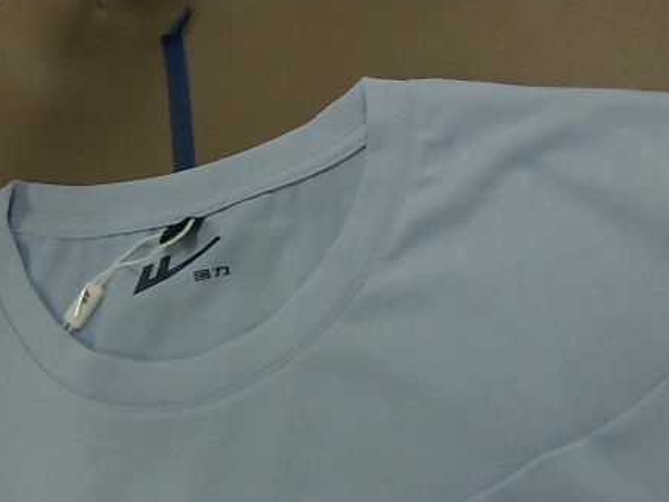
Query: Range to point (x=569, y=171)?
Result: By my estimate, point (x=569, y=171) is 25cm from the camera.
Query: Find how much deeper point (x=262, y=137) is than point (x=567, y=350) in this image.
Result: From the viewpoint, point (x=262, y=137) is farther than point (x=567, y=350) by approximately 7cm.
Query: Could you check which is nearer to the camera, point (x=324, y=282) or point (x=211, y=27)?
Result: Point (x=324, y=282) and point (x=211, y=27) differ in depth, and the closer of them is point (x=324, y=282).
Query: From the camera, how far is point (x=637, y=319)?
Result: Seen from the camera, point (x=637, y=319) lies at a depth of 22cm.
Query: Tell me how far into the scene point (x=169, y=146) sits, measured from the camera.
Result: In this image, the depth of point (x=169, y=146) is roughly 30cm.
Query: Checking: how far is point (x=569, y=171) from point (x=169, y=146)?
Result: A straight line from point (x=569, y=171) to point (x=169, y=146) would be 16cm long.
Query: Say how far point (x=211, y=27) is from point (x=567, y=350).
Result: The distance separating point (x=211, y=27) and point (x=567, y=350) is roughly 21cm.
